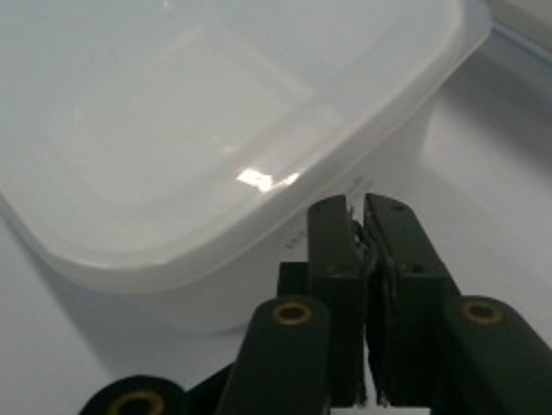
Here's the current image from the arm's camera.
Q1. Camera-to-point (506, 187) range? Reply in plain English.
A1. 15.4 centimeters, roughly.

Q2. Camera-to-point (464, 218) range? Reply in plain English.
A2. 15.2 centimeters, roughly.

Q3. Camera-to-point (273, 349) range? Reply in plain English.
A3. 6.3 centimeters, roughly.

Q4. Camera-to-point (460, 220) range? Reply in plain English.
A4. 15.2 centimeters, roughly.

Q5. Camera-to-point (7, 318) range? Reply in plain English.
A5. 16.1 centimeters, roughly.

